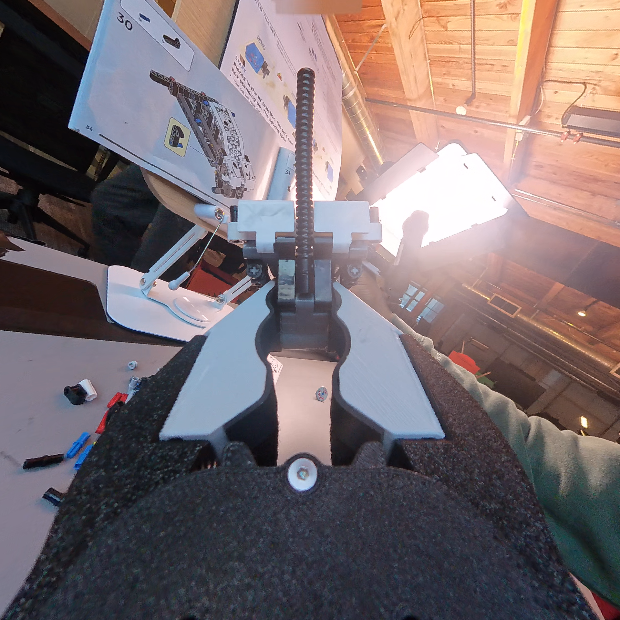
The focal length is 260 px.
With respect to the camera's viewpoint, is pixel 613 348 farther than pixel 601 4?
Yes

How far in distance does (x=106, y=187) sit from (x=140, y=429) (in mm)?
1516

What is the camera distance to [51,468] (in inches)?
6.00

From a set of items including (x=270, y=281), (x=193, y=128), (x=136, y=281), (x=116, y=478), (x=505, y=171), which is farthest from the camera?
(x=505, y=171)

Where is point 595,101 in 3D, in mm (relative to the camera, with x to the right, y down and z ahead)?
(2507, -1835, 2286)

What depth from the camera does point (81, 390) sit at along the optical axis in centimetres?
19.3

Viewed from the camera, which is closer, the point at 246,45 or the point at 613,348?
the point at 246,45

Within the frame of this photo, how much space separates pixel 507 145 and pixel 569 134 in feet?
2.764

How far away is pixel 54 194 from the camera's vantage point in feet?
4.515

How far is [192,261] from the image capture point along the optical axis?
221.6 centimetres

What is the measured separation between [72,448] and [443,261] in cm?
79.2

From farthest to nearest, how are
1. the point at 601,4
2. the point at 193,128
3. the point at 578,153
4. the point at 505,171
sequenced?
1. the point at 505,171
2. the point at 578,153
3. the point at 601,4
4. the point at 193,128

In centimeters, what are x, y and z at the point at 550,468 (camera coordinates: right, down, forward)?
(28.6, 18.9, 30.9)

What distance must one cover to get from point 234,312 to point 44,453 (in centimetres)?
16.2

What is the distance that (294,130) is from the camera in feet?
1.221

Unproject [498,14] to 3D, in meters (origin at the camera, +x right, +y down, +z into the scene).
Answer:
(1.604, -2.515, 2.211)

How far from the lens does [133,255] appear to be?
126.8 centimetres

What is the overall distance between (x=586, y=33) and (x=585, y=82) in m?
0.387

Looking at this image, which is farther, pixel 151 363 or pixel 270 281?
pixel 151 363

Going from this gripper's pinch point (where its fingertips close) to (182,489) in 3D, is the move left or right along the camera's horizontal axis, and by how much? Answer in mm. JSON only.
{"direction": "left", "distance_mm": 24}

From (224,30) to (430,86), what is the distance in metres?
4.192

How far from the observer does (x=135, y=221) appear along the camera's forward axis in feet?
3.913

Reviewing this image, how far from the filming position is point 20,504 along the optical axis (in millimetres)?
133

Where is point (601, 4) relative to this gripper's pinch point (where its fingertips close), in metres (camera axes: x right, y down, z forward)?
(2.022, -2.107, 1.652)

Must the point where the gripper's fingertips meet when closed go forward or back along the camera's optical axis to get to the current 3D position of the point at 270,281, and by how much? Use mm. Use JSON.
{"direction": "back", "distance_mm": 26}

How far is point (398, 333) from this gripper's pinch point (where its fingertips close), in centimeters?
6.8

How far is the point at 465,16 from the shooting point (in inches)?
94.00
